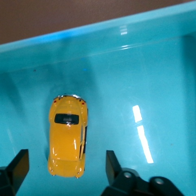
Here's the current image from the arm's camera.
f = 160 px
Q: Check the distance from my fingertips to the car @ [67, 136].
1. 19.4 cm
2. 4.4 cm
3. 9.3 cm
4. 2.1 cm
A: 4
